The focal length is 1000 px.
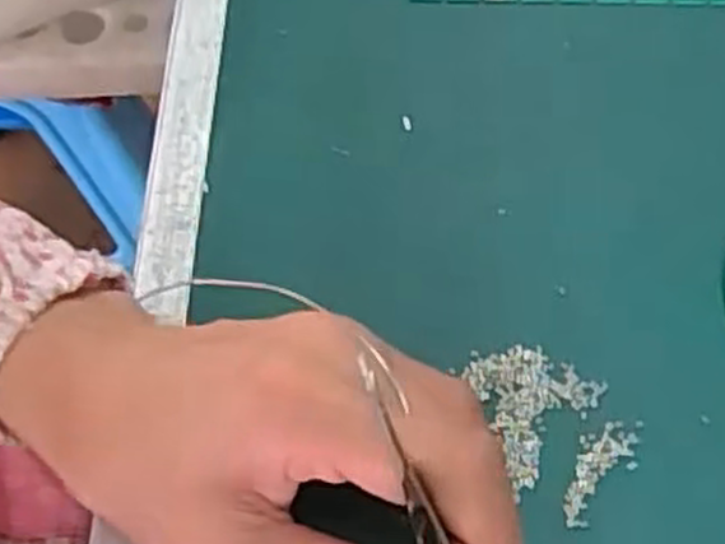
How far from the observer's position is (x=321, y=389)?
0.747 feet

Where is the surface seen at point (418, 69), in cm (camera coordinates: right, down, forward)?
(2.0, -7.4, 36.0)

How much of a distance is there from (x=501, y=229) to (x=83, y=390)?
14.0 cm

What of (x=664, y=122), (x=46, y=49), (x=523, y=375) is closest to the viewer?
(x=523, y=375)

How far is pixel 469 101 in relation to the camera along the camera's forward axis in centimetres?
35.0

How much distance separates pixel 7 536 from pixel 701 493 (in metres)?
0.291

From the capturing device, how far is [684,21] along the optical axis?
0.356m

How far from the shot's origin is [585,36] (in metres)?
0.358

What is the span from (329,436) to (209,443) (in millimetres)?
30

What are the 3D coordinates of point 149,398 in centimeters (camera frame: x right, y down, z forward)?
(-5.2, 3.1, 25.2)

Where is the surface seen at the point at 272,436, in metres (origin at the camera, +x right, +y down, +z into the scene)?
(-0.020, 0.036, 0.227)

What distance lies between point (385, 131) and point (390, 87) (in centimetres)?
1.8

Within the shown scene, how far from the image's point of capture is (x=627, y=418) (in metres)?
0.293

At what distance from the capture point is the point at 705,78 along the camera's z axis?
34.0cm

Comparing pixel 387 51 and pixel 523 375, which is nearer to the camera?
pixel 523 375

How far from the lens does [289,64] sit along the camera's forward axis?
369 millimetres

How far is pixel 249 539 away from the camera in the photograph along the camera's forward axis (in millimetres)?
243

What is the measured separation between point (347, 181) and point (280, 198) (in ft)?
0.076

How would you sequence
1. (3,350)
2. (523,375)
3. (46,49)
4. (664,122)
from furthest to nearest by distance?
(46,49) > (664,122) > (523,375) > (3,350)

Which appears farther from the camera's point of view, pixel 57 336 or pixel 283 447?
pixel 57 336

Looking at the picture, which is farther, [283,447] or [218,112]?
[218,112]

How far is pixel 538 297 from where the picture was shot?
0.316 meters

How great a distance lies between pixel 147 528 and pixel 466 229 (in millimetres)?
139
